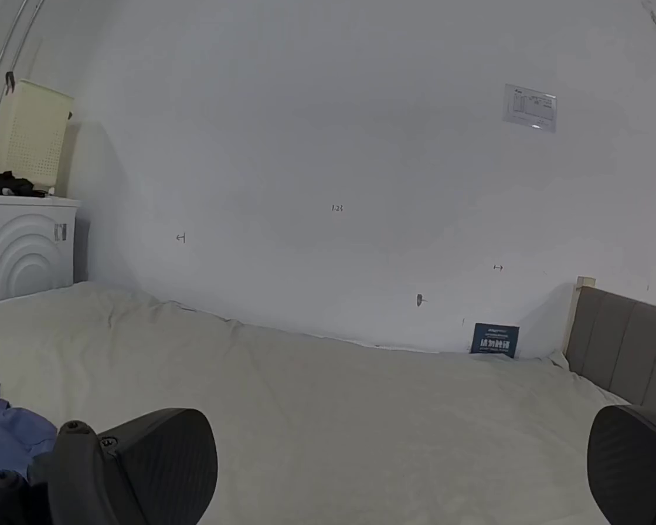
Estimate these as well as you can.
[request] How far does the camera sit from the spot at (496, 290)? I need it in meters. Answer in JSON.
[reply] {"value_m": 1.089}
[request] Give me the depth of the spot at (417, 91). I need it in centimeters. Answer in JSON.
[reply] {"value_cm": 109.1}
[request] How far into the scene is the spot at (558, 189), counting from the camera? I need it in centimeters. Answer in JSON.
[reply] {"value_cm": 101.0}
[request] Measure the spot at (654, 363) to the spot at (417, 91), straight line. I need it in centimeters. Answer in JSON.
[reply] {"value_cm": 116.1}
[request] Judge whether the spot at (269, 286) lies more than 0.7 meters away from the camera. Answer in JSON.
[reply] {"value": true}
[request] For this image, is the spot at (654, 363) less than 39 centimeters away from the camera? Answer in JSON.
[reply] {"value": false}
